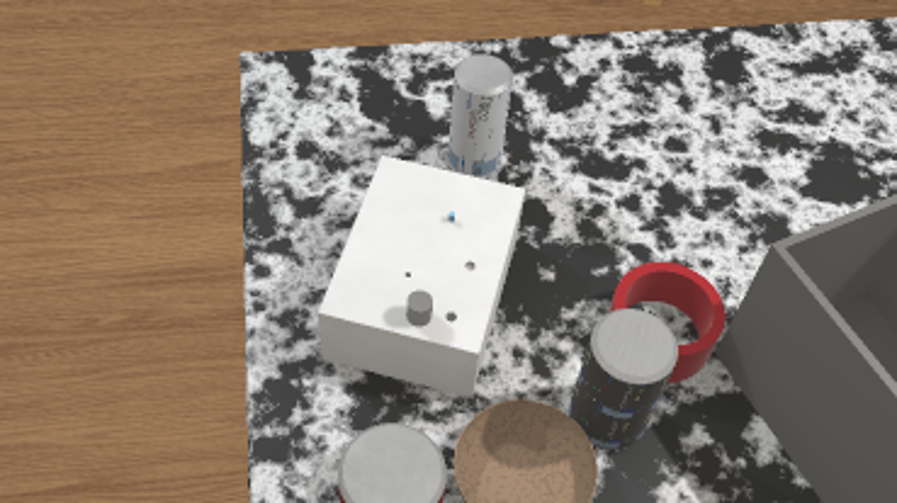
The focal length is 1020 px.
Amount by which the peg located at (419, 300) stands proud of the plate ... 0.9 in
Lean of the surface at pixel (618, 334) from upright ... 90°
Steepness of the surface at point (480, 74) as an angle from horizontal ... 1°
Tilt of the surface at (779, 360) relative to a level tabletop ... 90°
